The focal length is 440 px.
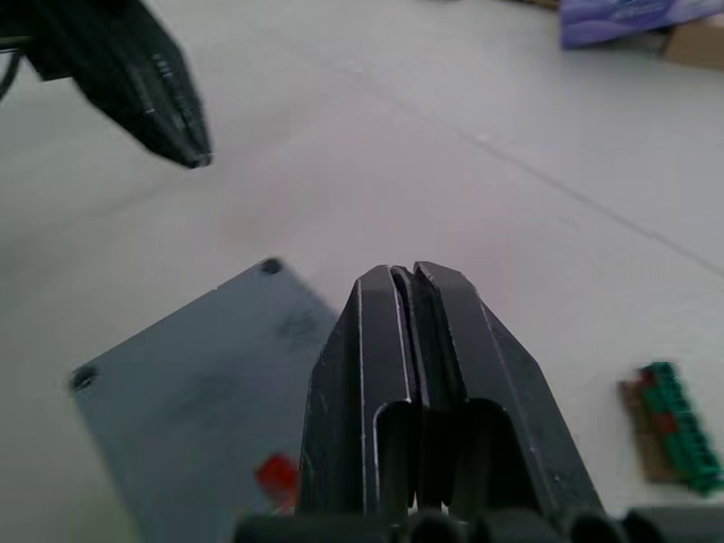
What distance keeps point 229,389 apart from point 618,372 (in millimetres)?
162

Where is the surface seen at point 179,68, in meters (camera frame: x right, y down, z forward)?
(-0.055, -0.060, 0.132)

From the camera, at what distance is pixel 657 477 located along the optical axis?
0.532 ft

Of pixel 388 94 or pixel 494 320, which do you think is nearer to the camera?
pixel 494 320

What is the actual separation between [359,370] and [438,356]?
0.041ft

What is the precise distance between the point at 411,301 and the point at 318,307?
82mm

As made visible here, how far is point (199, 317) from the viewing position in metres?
0.150

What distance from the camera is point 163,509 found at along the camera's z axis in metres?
0.111

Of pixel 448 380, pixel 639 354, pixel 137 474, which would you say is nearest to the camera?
pixel 448 380

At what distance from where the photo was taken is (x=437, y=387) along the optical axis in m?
0.061

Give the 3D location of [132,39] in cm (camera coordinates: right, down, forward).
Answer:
(-6.5, -6.5, 12.4)

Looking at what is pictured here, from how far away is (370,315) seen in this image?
7.0cm

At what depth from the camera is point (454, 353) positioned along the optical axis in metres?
0.063

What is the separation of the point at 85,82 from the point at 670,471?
23.9cm

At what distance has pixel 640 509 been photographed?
0.181 ft

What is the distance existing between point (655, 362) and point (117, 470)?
196 mm

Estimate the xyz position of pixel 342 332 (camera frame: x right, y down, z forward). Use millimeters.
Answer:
(-3, 10, 71)

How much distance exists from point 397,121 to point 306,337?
23.9cm

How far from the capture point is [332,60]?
408mm

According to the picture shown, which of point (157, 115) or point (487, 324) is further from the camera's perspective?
point (157, 115)

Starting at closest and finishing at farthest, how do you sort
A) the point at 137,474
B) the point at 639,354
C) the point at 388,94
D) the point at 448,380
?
the point at 448,380 → the point at 137,474 → the point at 639,354 → the point at 388,94

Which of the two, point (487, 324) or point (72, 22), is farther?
point (72, 22)

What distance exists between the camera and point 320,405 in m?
0.063
